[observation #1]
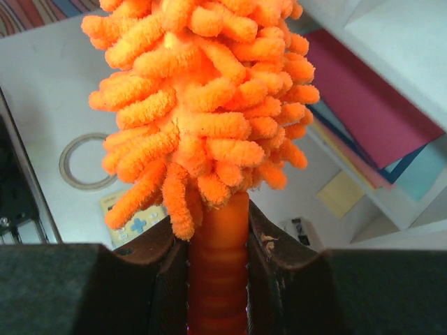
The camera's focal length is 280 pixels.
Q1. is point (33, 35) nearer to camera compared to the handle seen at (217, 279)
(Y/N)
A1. N

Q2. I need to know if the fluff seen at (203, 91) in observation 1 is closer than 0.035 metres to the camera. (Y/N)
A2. N

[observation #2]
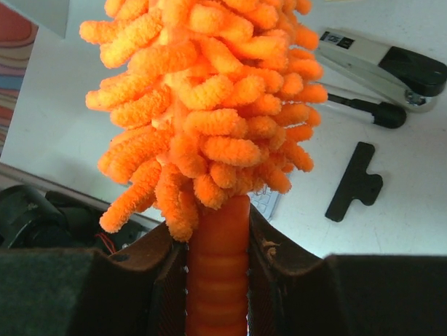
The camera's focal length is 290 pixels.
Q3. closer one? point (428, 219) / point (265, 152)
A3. point (265, 152)

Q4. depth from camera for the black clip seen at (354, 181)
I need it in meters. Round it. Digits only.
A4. 0.34

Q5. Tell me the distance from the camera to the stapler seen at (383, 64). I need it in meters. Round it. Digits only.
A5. 0.31

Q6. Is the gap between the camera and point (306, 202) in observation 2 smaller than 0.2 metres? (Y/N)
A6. N

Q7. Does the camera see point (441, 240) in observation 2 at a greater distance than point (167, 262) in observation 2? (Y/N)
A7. Y

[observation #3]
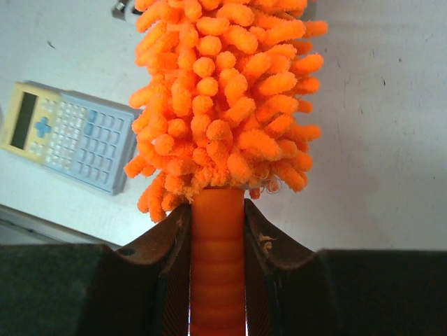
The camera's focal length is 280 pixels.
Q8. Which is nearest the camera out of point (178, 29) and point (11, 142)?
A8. point (178, 29)

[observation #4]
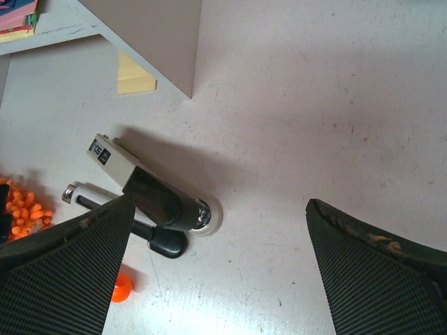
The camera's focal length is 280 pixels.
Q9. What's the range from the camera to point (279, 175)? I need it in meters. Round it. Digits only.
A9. 0.23

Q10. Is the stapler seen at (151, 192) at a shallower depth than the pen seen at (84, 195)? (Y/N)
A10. Y

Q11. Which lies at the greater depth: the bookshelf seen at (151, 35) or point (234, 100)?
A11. point (234, 100)

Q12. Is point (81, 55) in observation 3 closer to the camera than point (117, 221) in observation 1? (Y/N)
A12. N

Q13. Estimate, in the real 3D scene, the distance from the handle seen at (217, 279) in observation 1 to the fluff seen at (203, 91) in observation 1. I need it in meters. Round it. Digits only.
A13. 0.06

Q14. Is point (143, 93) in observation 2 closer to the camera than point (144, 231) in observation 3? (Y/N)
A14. Y

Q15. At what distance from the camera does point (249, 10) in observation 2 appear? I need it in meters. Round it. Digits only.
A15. 0.09

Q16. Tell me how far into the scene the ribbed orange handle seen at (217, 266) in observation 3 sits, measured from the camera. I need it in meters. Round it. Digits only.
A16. 0.11

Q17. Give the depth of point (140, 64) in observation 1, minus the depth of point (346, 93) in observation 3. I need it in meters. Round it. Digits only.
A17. -0.14

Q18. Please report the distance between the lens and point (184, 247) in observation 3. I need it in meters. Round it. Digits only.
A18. 0.09

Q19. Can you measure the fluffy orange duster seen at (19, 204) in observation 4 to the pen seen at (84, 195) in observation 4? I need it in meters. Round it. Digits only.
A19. 0.08

